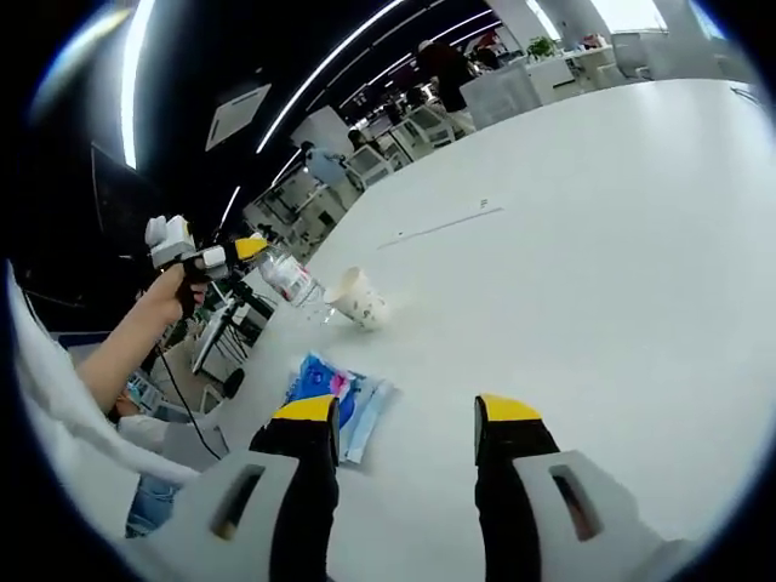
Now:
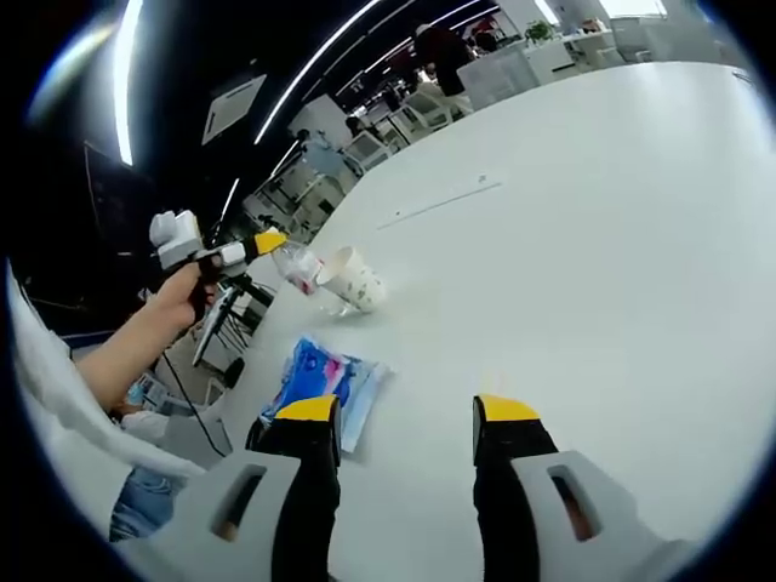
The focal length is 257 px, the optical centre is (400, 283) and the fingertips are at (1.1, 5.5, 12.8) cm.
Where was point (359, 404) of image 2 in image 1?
[364, 418]
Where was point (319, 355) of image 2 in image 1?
[325, 371]
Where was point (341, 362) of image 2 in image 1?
[346, 378]
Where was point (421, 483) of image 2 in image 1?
[424, 492]
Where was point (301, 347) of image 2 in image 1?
[308, 363]
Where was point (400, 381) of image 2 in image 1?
[405, 397]
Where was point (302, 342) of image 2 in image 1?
[309, 358]
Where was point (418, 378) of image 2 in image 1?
[423, 395]
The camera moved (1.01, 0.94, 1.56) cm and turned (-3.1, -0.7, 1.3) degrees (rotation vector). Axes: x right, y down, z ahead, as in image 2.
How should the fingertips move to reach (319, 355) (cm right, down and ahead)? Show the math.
Same point in image 1: (325, 371)
Lens distortion: small
With the camera's turn undone = (325, 371) rotated by (3.1, 0.7, -1.3) degrees = (331, 357)
Parallax in x = 331 - 319 = 12 px
Pixels from centre = 331 - 400 = -69 px
Depth = (focal length · move right - pixels from centre · move ahead) / parallax = (257 · 1.01 - (-69) · 1.56) / 12 = (259.57 - (-107.64)) / 12 = 367.21 / 12 = 30.6 cm
Right of the camera ≈ -10.4 cm
Down from the camera ≈ 9.3 cm
From the fingertips = (right, down, depth) - fingertips = (-10.4, 9.3, 30.6) - (1.1, 5.5, 12.8) = (-11.5, 3.8, 17.8) cm
If I closed now, would that point be between the fingertips? no
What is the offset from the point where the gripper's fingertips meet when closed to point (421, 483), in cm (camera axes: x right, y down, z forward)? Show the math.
Same point in image 1: (424, 492)
Lens distortion: too large to triangulate
Depth ≈ 15.7 cm
Right of the camera ≈ 1.6 cm
Down from the camera ≈ 15.8 cm
From the fingertips = (right, down, depth) - fingertips = (1.6, 15.8, 15.7) - (1.1, 5.5, 12.8) = (0.5, 10.3, 2.9) cm
If I closed now, would that point be between the fingertips? no
